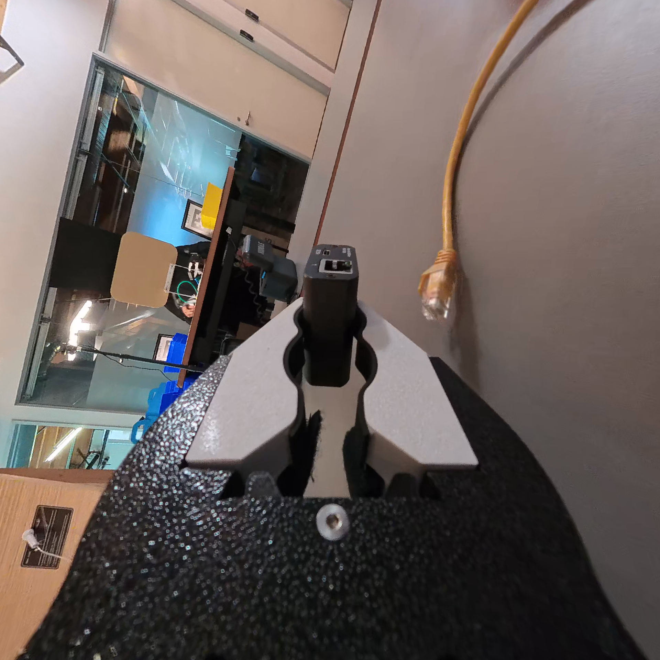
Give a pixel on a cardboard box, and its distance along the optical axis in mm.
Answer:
(35, 535), 328 mm

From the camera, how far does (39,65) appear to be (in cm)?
267.3

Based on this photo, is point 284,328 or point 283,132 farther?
point 283,132

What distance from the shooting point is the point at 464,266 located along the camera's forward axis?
147 mm

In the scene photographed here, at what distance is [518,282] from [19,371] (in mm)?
4396

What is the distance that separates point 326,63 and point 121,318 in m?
4.200

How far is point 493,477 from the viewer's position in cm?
6.1

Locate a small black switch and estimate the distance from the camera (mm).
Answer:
[330, 307], 106 mm

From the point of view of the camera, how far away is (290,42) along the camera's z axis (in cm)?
346.7

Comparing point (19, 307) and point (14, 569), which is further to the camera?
point (19, 307)

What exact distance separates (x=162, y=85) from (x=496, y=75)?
14.005 ft

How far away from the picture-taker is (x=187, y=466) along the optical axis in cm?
6.2

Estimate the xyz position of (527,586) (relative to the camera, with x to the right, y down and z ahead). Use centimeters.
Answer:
(3.0, 3.9, 4.3)

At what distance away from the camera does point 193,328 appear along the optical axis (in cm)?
146.3

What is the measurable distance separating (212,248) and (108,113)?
3005 mm

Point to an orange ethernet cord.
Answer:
[464,125]

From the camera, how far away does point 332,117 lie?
1.557 feet

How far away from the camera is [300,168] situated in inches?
151.22

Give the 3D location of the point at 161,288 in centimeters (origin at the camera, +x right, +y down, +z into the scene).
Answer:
(-87.1, -21.4, 143.0)

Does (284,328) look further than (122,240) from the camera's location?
No

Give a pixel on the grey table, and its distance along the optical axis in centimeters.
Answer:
[553,321], 10.3 centimeters
